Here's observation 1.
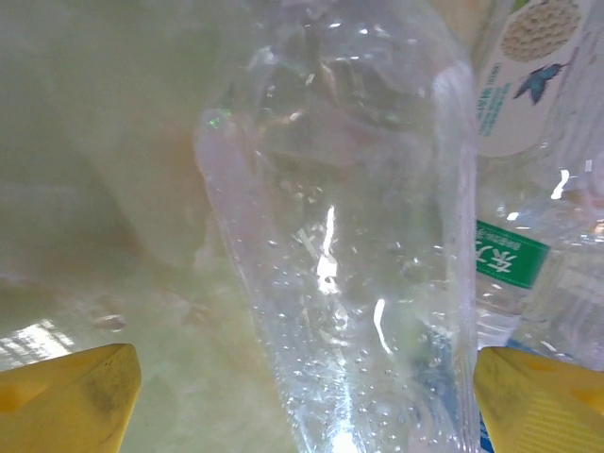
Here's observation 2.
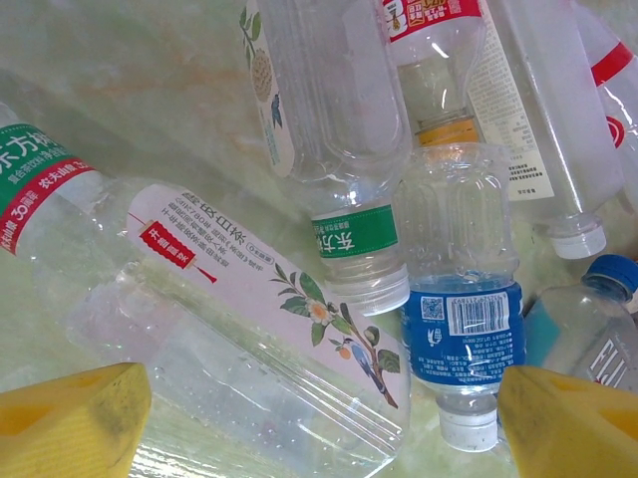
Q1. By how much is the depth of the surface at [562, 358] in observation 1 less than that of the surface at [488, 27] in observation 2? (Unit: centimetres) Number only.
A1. 5.1

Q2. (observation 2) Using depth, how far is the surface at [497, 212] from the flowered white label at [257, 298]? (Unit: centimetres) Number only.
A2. 12.6

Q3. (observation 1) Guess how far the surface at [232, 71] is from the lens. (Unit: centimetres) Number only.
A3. 10.9

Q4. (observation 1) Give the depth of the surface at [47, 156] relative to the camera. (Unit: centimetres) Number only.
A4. 9.3

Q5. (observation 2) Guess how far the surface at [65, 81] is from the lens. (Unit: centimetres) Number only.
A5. 16.9

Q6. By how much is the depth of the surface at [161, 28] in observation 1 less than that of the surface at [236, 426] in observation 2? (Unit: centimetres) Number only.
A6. 4.0

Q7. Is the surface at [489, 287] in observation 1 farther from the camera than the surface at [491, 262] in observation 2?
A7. no

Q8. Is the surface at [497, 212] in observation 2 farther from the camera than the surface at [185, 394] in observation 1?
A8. yes

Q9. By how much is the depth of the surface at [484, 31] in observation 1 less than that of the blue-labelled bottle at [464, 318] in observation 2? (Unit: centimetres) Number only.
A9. 3.5

